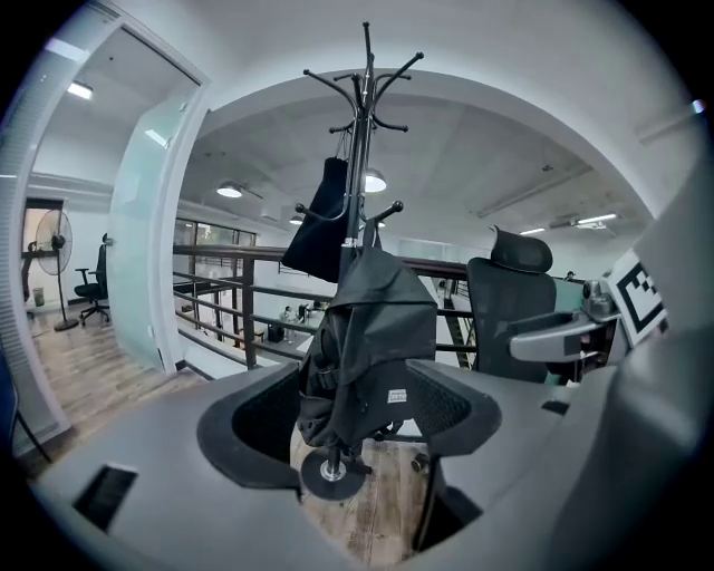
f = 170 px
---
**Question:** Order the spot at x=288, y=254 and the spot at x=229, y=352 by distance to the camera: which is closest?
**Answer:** Of the spot at x=288, y=254 and the spot at x=229, y=352, the one in front from the camera's view is the spot at x=288, y=254.

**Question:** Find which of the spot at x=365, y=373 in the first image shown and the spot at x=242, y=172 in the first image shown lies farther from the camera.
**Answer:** Comparing the spot at x=242, y=172 in the first image shown and the spot at x=365, y=373 in the first image shown, the more distant object is the spot at x=242, y=172 in the first image shown.

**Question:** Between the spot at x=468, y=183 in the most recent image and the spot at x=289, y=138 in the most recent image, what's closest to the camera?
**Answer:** In the comparison between the spot at x=468, y=183 in the most recent image and the spot at x=289, y=138 in the most recent image, the closer to the camera is the spot at x=289, y=138 in the most recent image.

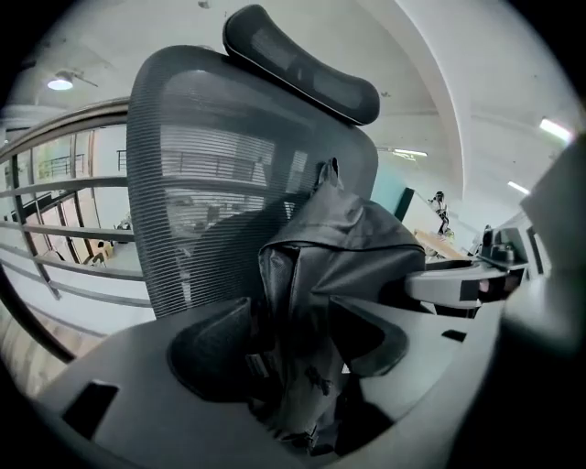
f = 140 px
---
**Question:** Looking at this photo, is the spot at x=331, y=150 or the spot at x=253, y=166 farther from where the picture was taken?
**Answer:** As for the spot at x=331, y=150 and the spot at x=253, y=166, the farther away is the spot at x=331, y=150.

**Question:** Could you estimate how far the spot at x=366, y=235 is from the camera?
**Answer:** As far as I can tell, the spot at x=366, y=235 is 128 mm from the camera.

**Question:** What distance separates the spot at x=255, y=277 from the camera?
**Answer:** From the lens, the spot at x=255, y=277 is about 205 mm away.

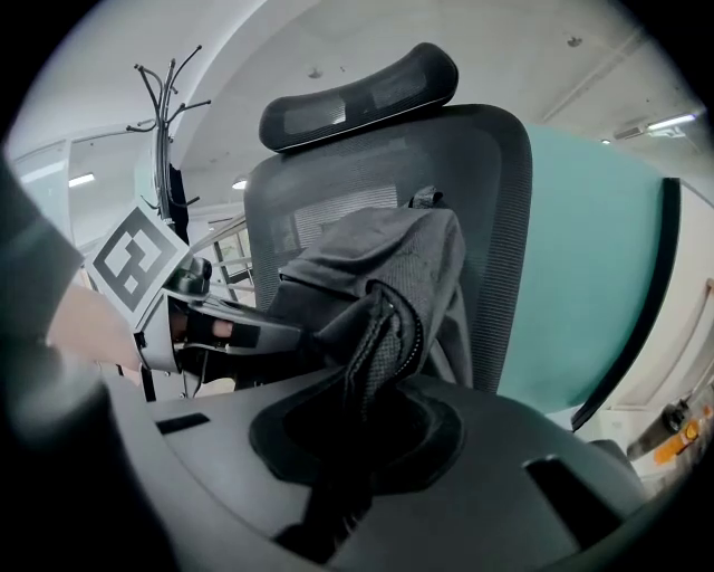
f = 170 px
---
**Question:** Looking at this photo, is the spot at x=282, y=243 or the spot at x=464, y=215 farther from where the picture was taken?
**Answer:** Measured from the camera, the farther of the spot at x=282, y=243 and the spot at x=464, y=215 is the spot at x=282, y=243.

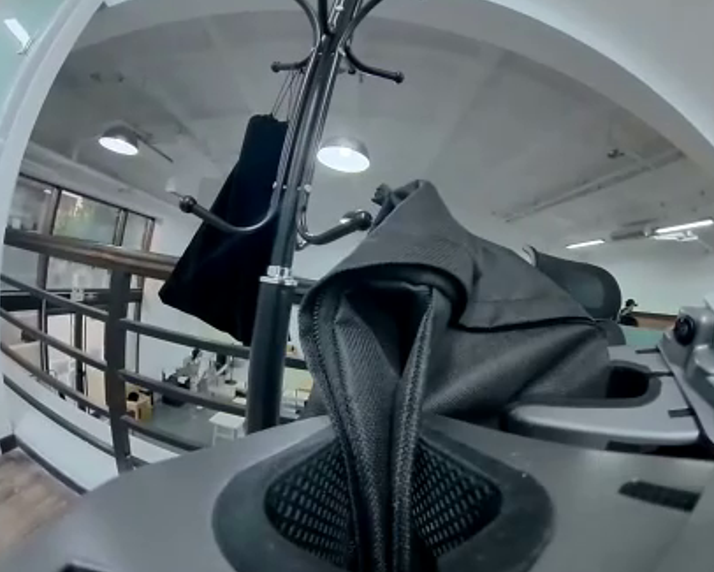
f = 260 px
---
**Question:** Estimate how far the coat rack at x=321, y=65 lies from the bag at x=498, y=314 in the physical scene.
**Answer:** The distance of the bag at x=498, y=314 from the coat rack at x=321, y=65 is about 425 mm.

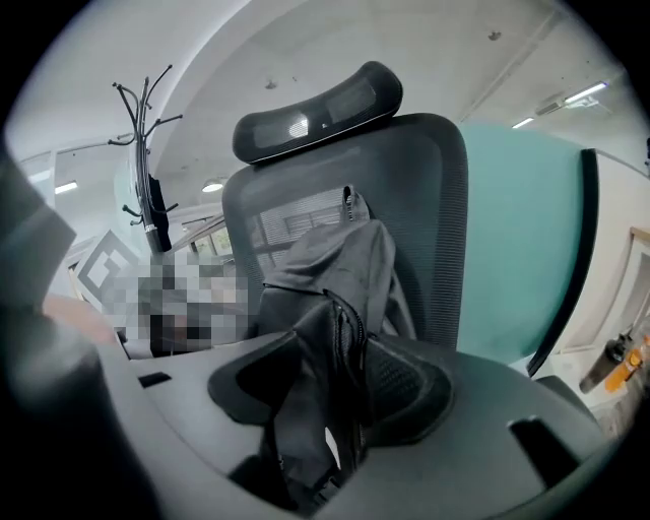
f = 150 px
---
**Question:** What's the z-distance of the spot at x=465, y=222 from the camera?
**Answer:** From the viewpoint of this photo, the spot at x=465, y=222 is 187 mm away.

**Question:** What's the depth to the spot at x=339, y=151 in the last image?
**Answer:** The estimated depth of the spot at x=339, y=151 in the last image from the camera is 251 mm.

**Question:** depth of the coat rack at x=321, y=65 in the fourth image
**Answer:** The image puts the coat rack at x=321, y=65 in the fourth image at a depth of 336 mm.

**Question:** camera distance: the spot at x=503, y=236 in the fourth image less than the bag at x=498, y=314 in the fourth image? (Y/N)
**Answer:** N

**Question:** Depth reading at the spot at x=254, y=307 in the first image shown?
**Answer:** The image puts the spot at x=254, y=307 in the first image shown at a depth of 906 mm.

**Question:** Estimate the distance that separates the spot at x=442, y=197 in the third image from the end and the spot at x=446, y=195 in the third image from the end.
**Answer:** The spot at x=446, y=195 in the third image from the end lies at a distance from the spot at x=442, y=197 in the third image from the end of about 6 mm.

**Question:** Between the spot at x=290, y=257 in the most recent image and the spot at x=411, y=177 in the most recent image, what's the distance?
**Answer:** The straight-line distance between the spot at x=290, y=257 in the most recent image and the spot at x=411, y=177 in the most recent image is 223 mm.

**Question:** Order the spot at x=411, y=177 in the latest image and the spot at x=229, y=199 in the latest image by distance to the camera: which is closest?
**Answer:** The nearer to the camera, of the spot at x=411, y=177 in the latest image and the spot at x=229, y=199 in the latest image, is the spot at x=411, y=177 in the latest image.

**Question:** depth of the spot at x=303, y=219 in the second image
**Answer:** The distance between the lens and the spot at x=303, y=219 in the second image is 115 mm.

